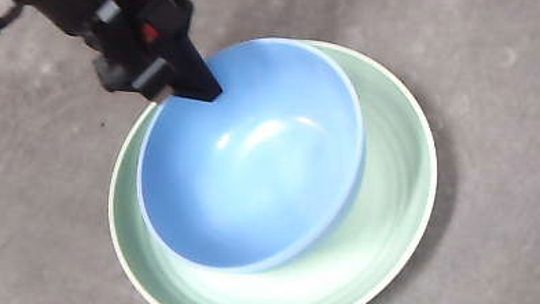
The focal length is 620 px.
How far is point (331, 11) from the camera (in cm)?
44.1
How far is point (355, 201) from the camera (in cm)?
35.7
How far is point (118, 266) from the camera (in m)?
0.402
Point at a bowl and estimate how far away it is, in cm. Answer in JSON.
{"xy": [250, 172], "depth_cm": 39.4}
